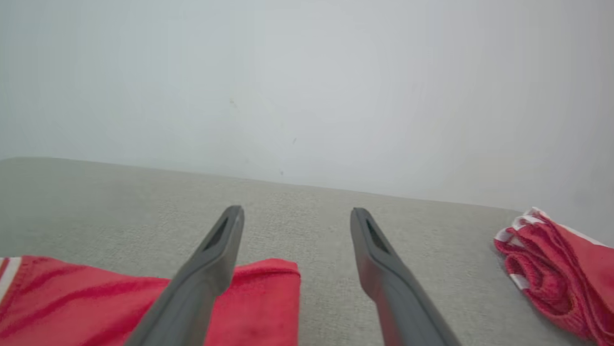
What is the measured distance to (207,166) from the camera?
75.7 cm

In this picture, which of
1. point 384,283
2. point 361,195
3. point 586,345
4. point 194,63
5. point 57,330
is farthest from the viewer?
point 194,63

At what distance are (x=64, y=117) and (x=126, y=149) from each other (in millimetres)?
208

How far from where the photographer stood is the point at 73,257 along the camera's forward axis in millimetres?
256

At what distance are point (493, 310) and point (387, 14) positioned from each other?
0.550 meters

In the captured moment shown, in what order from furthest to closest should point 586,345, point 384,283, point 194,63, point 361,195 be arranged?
point 194,63 > point 361,195 > point 586,345 > point 384,283

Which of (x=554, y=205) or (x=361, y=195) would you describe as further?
(x=554, y=205)

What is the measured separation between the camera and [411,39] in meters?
0.574

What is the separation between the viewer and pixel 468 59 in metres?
0.574

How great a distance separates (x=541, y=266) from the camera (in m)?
0.254

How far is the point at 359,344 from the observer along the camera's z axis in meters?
0.201

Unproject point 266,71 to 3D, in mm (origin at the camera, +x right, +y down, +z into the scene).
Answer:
(-94, -235, 637)

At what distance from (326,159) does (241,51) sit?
12.87 inches

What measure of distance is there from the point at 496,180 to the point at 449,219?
0.393 meters

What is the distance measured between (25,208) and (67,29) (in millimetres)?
569

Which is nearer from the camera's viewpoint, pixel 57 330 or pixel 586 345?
pixel 57 330

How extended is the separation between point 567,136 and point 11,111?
4.953ft

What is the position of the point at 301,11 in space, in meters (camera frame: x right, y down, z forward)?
(-0.012, -0.342, 0.579)

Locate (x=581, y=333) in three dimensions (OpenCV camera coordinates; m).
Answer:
(0.214, 0.125, 0.205)

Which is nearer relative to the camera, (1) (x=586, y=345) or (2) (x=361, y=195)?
(1) (x=586, y=345)

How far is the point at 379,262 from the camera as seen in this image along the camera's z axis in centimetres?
8.0

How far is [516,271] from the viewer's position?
0.279m

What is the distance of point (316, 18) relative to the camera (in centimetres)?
58.1
